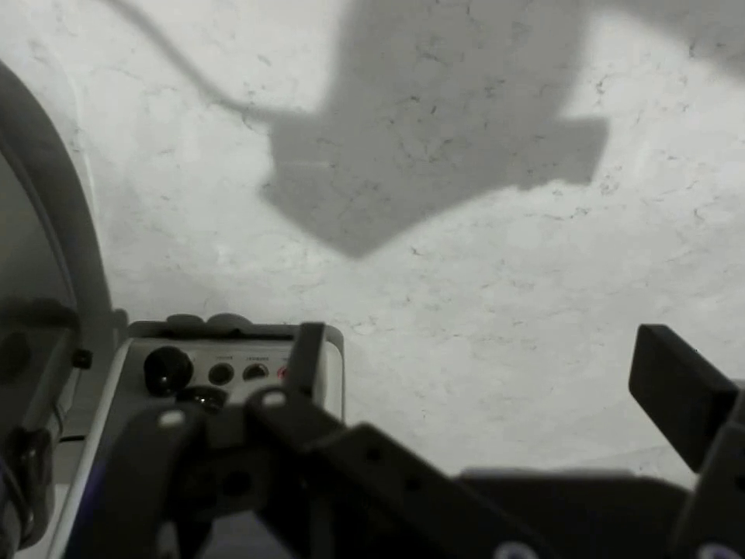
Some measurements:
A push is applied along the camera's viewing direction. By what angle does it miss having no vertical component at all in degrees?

39

